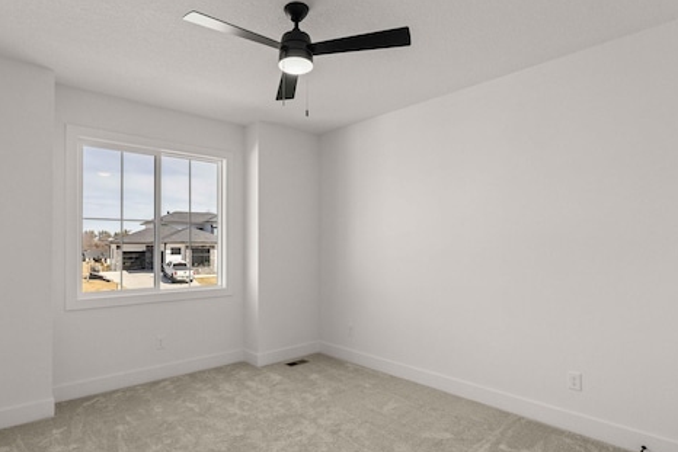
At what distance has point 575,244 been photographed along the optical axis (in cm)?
304

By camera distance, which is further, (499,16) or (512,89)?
(512,89)

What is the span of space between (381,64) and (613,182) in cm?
173

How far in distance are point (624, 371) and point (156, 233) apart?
153 inches

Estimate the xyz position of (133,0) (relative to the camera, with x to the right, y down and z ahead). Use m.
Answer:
(-1.11, -1.21, 2.29)

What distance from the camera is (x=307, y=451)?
259 centimetres

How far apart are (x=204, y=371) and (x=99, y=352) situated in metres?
1.01

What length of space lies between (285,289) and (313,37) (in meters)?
2.75

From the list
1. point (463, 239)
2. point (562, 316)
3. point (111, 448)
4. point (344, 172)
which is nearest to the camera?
point (111, 448)

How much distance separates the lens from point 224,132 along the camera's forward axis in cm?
449

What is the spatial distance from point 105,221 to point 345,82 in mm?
2420

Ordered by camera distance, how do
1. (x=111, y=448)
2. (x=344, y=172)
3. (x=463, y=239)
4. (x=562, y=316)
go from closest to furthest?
1. (x=111, y=448)
2. (x=562, y=316)
3. (x=463, y=239)
4. (x=344, y=172)

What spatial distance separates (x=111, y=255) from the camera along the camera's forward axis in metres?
3.76

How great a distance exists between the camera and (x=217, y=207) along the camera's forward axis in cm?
454

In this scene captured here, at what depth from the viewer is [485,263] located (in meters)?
3.53

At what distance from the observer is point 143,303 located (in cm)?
383

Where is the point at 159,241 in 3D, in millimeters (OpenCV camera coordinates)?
(-1760, 160, 4069)

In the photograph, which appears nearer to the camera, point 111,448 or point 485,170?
point 111,448

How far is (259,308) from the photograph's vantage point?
14.5 feet

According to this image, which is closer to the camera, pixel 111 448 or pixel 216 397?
pixel 111 448

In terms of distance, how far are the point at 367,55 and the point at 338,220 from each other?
2100mm

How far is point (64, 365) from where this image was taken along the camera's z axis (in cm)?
333

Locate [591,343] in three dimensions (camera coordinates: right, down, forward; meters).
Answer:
(1.68, 0.79, 2.94)
